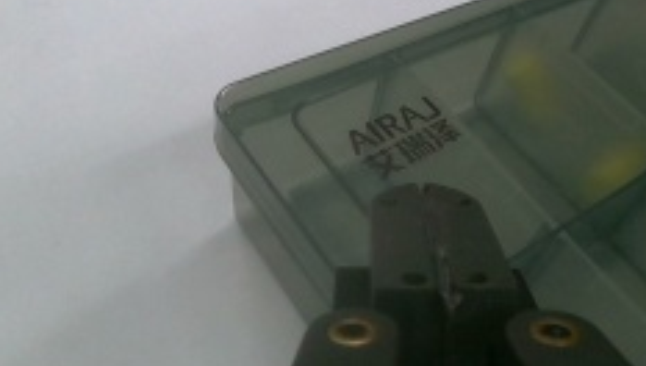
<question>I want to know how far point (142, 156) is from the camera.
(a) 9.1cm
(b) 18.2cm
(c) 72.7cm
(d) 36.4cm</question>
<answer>(b)</answer>
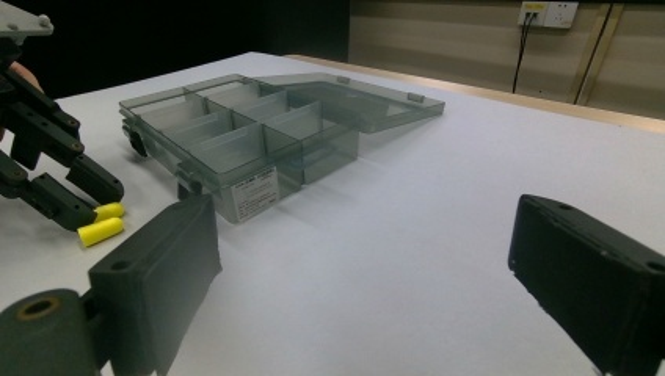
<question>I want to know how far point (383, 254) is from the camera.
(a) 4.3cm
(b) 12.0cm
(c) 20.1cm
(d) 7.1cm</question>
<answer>(c)</answer>
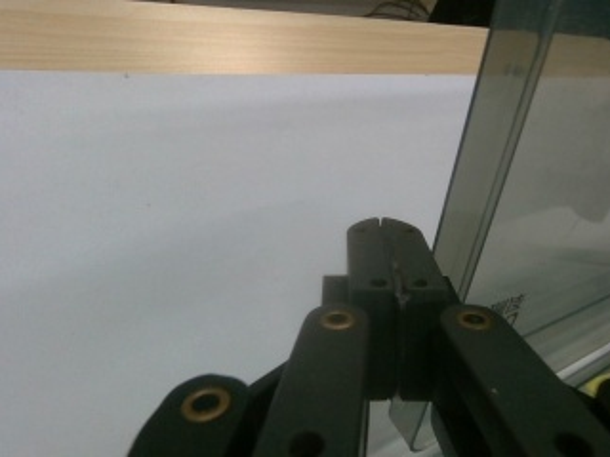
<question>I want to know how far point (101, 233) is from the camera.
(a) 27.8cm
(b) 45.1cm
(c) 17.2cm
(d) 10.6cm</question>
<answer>(c)</answer>
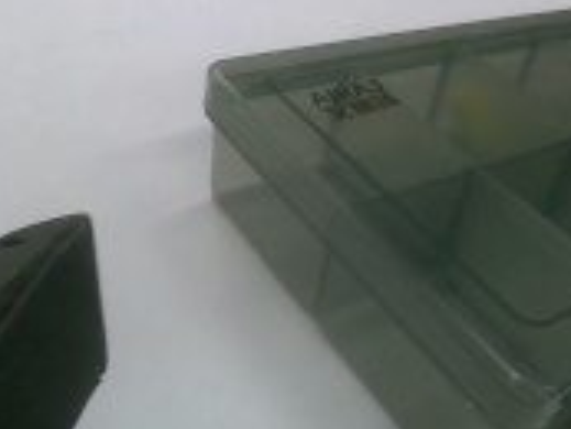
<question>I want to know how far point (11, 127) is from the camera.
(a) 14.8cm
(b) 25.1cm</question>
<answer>(b)</answer>
